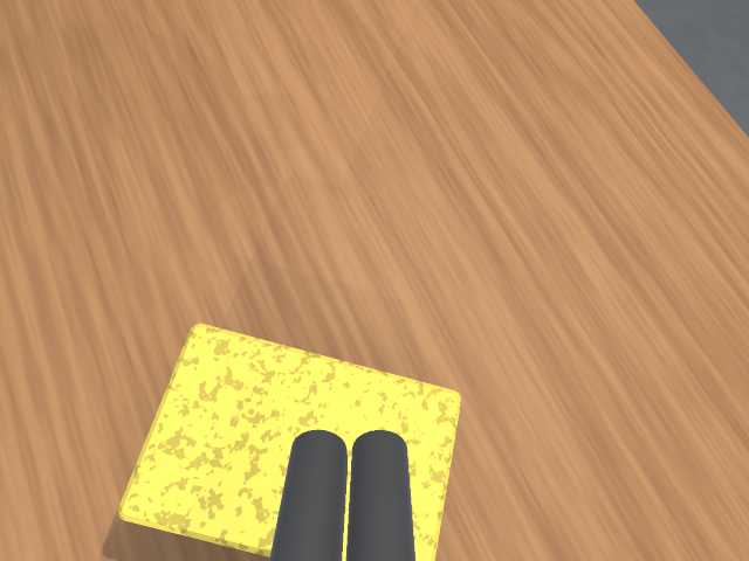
(1) Tell me the sideways distance I'd have to cover to line up with the sponge at (x=253, y=426).
Solution: 3.8 centimetres to the left
(2) How far is the spot at (x=288, y=212) displaced sideways from the gripper fingers?
Solution: 3.9 centimetres to the left
(3) Estimate the distance from the fingertips to the spot at (x=522, y=66).
Solution: Roughly 28.3 centimetres
(4) Say whether the spot at (x=166, y=558) is less than 8 centimetres from the pincer tips. Answer yes or no.
Solution: No
(5) How far off is the sponge at (x=253, y=426) from whoever took this picture?
Solution: Roughly 17.2 centimetres
